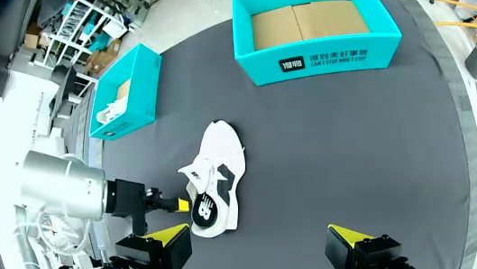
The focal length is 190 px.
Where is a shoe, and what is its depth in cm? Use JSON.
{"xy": [214, 175], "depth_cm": 41.4}
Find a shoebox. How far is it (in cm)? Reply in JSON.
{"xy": [310, 23], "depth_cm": 44.8}
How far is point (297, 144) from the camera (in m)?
0.445
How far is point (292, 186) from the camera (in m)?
0.441
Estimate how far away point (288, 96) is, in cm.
46.0
